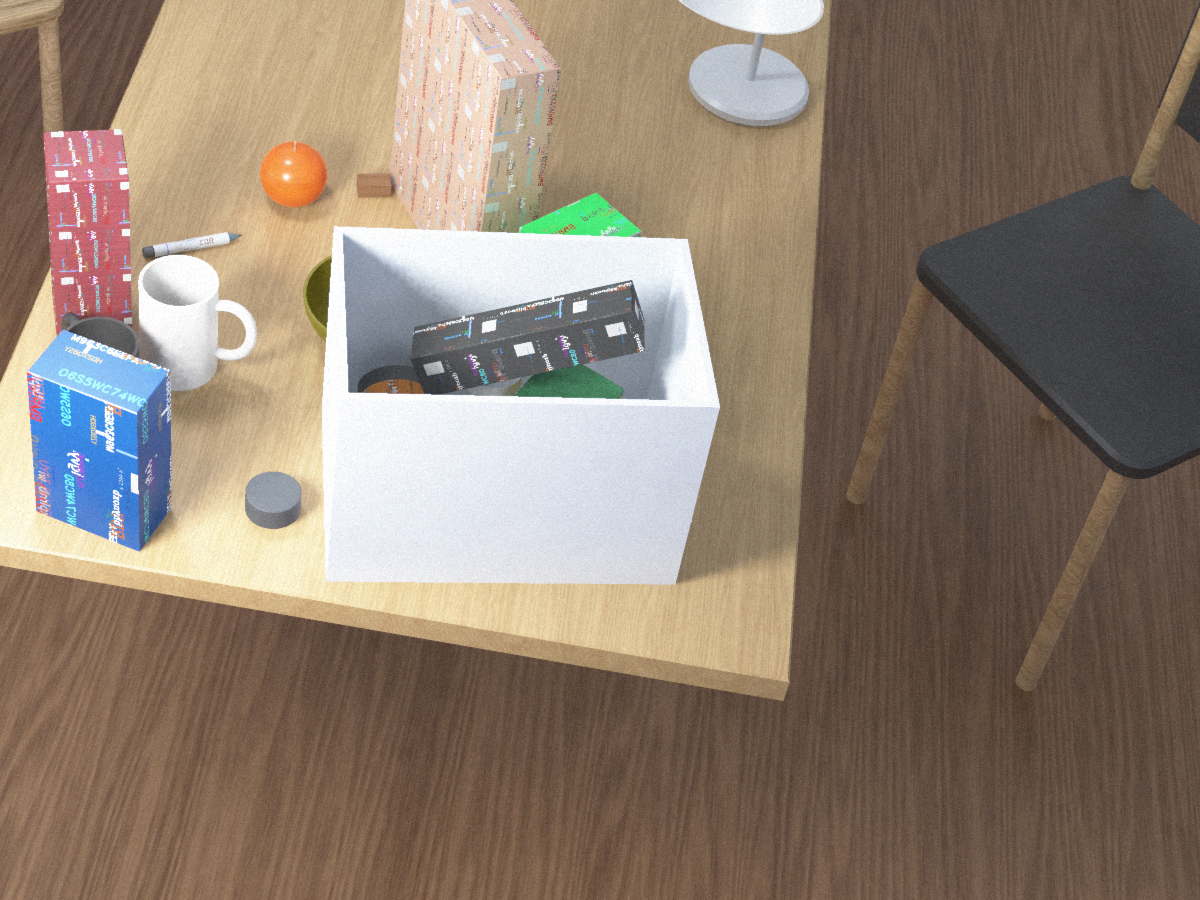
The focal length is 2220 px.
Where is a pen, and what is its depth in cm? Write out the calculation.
Position in the image: (188, 244)
Edges: (143, 253), (241, 235)
Size in the image = sqrt((241 - 143)^2 + (253 - 235)^2) = 100 px
Physical size: about 9.5 cm
Depth = focal length * physical size / size in the image = 2220 * 9.5 / 100 = 210.9 cm
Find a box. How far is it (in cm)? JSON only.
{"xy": [472, 116], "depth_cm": 199.0}
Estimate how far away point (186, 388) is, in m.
1.995
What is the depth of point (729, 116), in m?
2.366
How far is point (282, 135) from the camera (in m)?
2.259
